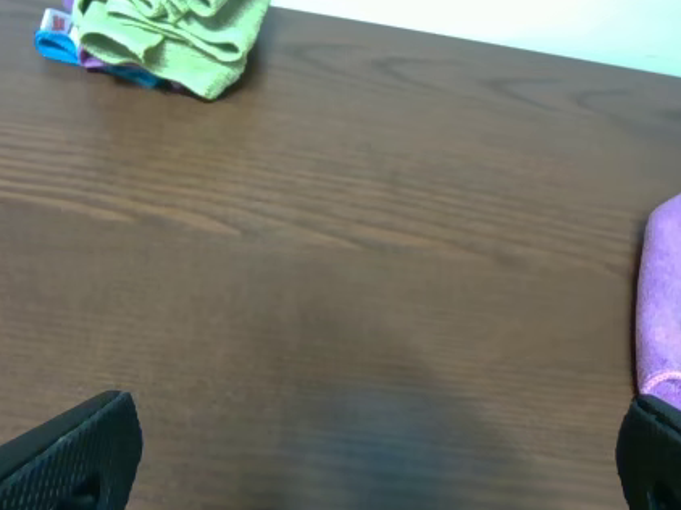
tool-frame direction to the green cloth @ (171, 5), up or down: up
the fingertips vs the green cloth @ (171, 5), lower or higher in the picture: lower
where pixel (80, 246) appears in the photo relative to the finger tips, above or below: above
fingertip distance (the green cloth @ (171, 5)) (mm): 359
